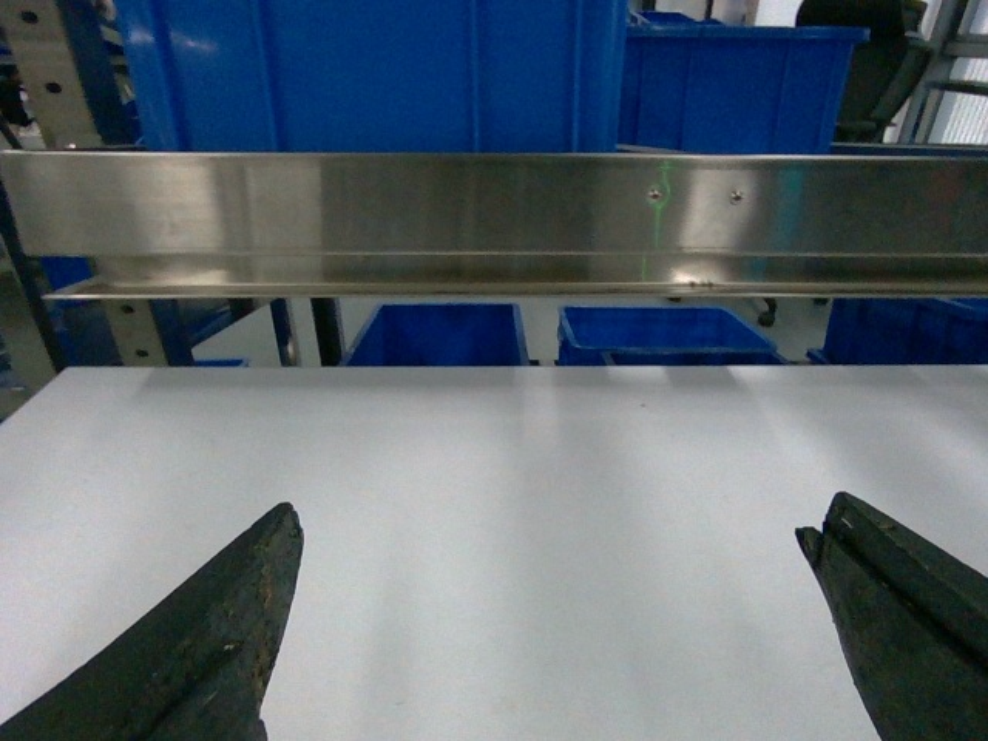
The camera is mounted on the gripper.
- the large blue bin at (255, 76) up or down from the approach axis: up
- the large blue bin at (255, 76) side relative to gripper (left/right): left
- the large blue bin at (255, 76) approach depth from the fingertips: 0.361 m
